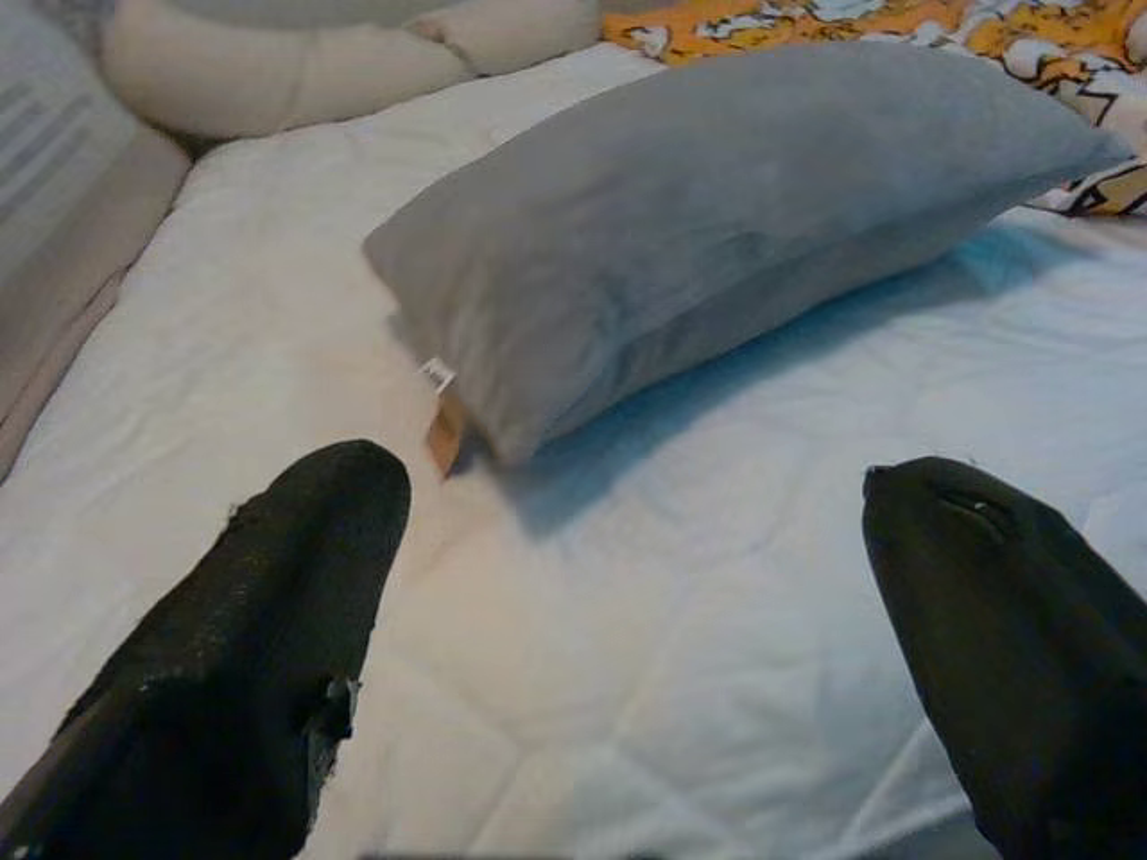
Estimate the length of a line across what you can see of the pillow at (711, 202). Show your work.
Real span ≈ 36.9 cm
Edges: (421, 346), (988, 66)
Span in the image = √((988 - 421)² + (346 - 66)²) = 632 px
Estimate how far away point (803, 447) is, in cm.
39.2
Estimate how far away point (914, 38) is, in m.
0.87
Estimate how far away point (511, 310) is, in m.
0.33
